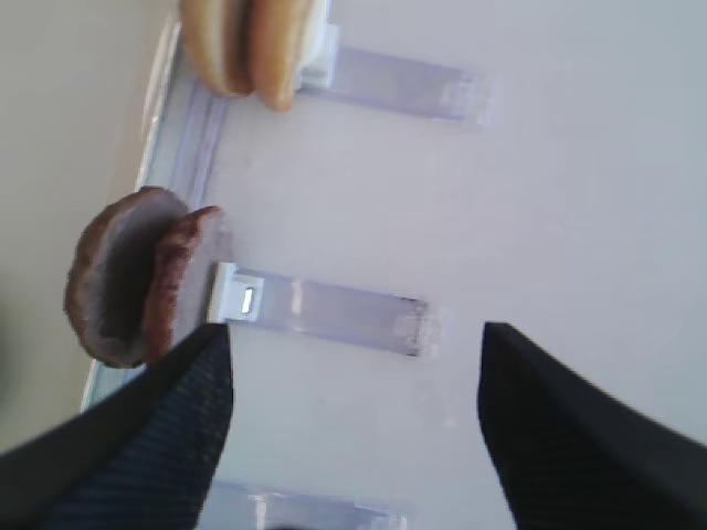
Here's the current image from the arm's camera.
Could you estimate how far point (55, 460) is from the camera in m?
around 0.066 m

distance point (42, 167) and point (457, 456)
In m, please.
around 0.313 m

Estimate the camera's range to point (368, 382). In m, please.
around 0.335 m

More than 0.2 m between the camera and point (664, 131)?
yes

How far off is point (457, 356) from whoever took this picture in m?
around 0.337 m

